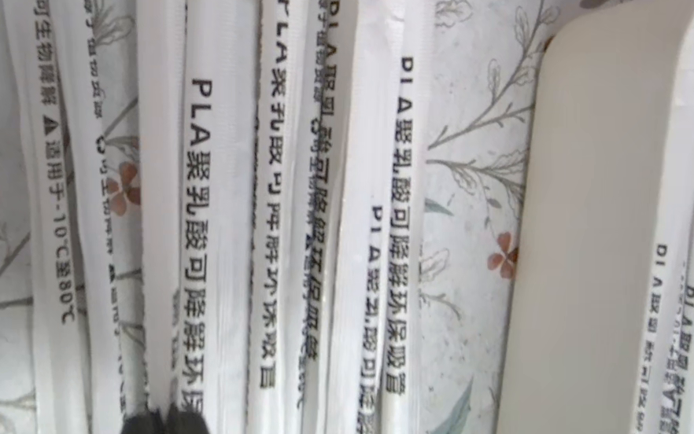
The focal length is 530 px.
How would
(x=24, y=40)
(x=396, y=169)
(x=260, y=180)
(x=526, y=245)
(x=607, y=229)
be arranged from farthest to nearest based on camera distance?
(x=526, y=245) > (x=607, y=229) > (x=396, y=169) > (x=260, y=180) > (x=24, y=40)

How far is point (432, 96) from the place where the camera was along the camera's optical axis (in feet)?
0.54

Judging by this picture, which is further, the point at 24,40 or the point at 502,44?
the point at 502,44

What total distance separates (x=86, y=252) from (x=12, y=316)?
22 mm

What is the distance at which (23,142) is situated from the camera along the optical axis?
0.327 feet

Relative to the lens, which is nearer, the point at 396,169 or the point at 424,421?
the point at 396,169

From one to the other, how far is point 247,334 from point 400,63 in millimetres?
74

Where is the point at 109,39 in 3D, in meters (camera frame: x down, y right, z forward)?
(-0.036, -0.050, 0.103)

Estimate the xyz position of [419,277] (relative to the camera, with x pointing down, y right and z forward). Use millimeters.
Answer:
(16, 19, 171)

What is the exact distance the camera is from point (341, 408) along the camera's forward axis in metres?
0.14

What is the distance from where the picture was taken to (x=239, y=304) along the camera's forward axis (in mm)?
128

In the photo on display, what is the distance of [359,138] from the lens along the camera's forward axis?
5.24 inches

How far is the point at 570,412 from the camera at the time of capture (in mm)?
181

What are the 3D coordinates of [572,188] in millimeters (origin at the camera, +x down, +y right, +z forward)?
(-9, 60, 176)

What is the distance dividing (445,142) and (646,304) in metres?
0.06

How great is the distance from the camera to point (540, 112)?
0.18 metres

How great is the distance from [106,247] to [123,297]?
0.01 m

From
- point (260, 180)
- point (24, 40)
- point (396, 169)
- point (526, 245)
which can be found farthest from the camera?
point (526, 245)

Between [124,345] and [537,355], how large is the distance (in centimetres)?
12.5

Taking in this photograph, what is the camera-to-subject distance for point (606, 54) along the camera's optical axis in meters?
0.17

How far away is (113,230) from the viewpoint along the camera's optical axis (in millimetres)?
112

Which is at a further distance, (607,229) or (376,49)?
(607,229)

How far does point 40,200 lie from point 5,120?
18 millimetres
